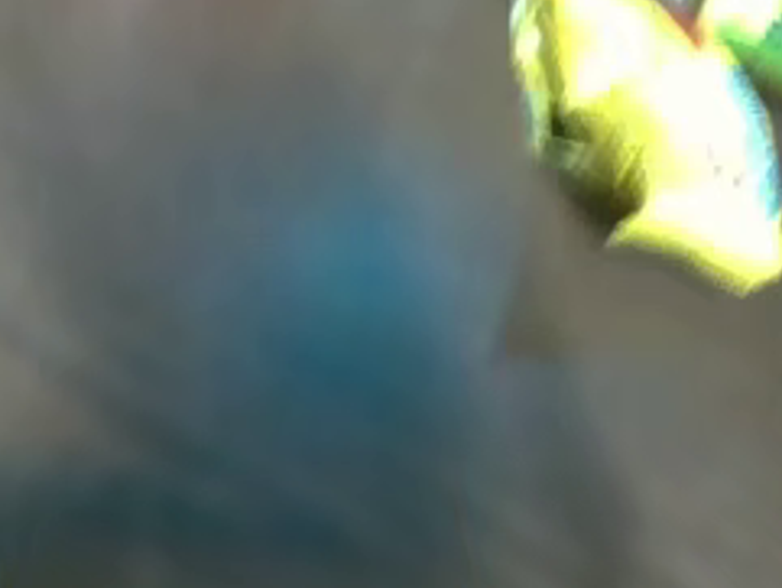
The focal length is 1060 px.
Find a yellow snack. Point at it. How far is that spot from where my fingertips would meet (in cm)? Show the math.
Where the fingertips would meet: at (451, 556), depth ~ 9.5 cm
Yellow snack: at (644, 115), depth ~ 24.5 cm
Ahead = object depth - fingertip depth = 24.5 - 9.5 = 15.0 cm
Right of the fingertips ~ 4.3 cm
Down from the fingertips ~ -4.9 cm
Straight-line distance = sqrt(ahead**2 + right**2 + down**2) = sqrt(15.0**2 + 4.3**2 + (-4.9)**2) = 16.4 cm
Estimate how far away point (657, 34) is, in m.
0.253
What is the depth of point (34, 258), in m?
0.190
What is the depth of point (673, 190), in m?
0.233
